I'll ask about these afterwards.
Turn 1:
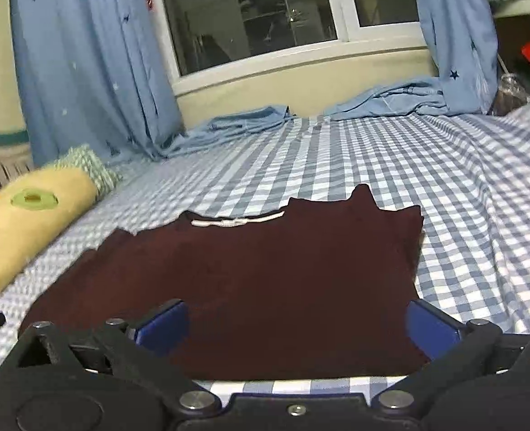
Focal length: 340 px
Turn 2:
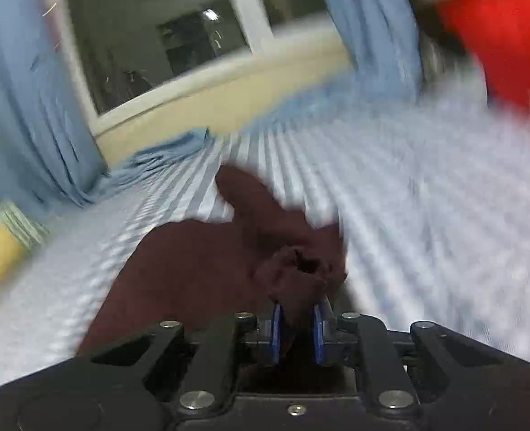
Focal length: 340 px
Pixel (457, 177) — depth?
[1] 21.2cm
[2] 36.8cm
[2] 36.8cm
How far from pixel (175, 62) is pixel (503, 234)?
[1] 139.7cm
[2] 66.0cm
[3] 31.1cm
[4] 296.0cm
[1] 139.7cm
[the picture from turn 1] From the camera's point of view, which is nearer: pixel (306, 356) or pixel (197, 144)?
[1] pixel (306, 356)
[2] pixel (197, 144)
[1] pixel (306, 356)
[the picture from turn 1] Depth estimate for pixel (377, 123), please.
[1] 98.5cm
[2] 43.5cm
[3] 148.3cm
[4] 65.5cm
[1] 98.5cm
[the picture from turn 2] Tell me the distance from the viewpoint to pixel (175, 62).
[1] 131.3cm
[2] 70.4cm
[1] 131.3cm
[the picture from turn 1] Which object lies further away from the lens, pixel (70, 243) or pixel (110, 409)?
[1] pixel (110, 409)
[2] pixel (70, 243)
[2] pixel (70, 243)
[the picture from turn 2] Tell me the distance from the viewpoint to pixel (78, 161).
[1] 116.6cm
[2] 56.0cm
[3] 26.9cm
[1] 116.6cm
